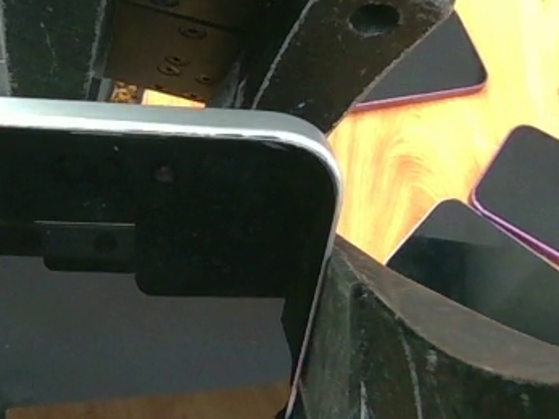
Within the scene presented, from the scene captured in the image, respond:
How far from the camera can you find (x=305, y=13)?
0.368ft

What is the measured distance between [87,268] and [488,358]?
0.060 meters

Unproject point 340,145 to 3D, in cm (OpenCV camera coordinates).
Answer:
(3.5, -3.9, 42.6)

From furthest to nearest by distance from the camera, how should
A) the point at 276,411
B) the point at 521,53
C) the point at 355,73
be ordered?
1. the point at 521,53
2. the point at 355,73
3. the point at 276,411

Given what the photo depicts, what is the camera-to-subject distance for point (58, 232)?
0.110 meters

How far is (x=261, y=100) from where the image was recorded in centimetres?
13.1

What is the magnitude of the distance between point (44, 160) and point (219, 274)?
35 mm

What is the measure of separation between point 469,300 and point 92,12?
0.313 m

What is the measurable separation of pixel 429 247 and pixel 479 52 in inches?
5.85

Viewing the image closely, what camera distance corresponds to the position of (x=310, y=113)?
134mm

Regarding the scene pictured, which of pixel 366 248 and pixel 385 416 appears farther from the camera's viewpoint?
pixel 366 248

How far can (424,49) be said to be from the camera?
0.459 meters

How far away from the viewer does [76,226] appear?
110 mm

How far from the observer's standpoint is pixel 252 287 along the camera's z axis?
0.392 feet

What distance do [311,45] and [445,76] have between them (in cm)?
35.1

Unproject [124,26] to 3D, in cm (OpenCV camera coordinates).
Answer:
(-3.3, -4.0, 14.5)

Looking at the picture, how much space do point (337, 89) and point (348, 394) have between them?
9.9 centimetres

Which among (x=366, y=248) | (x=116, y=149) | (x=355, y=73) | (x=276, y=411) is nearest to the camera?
(x=276, y=411)

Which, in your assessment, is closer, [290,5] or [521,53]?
[290,5]

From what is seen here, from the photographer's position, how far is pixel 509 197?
418 millimetres

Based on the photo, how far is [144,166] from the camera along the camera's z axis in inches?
4.16

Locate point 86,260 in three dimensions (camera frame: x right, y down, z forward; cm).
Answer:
(-3.2, 0.9, 11.2)

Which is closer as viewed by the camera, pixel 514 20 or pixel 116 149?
pixel 116 149
